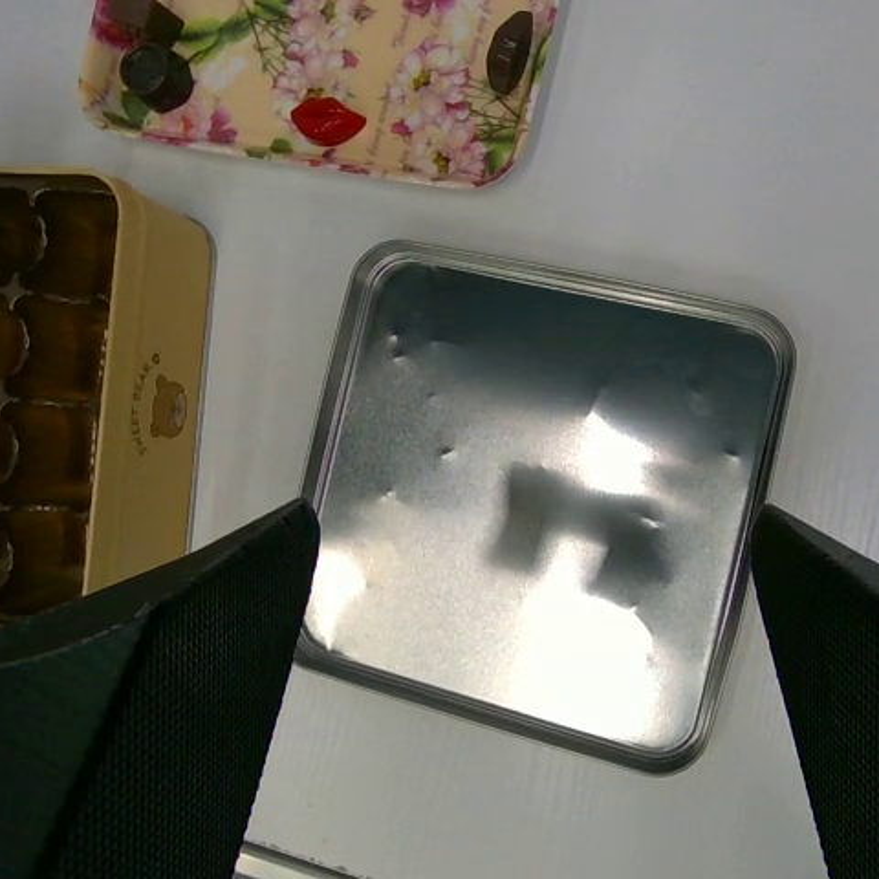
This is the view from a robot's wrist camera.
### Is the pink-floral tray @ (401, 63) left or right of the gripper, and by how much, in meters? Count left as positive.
0.061

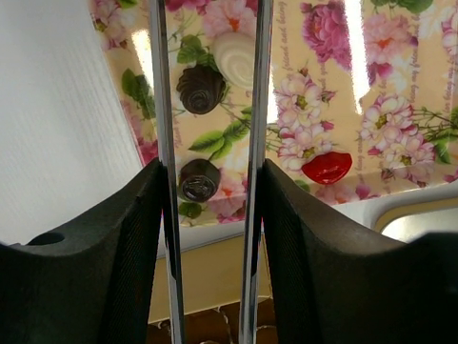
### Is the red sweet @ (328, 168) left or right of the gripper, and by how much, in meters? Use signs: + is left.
-0.075

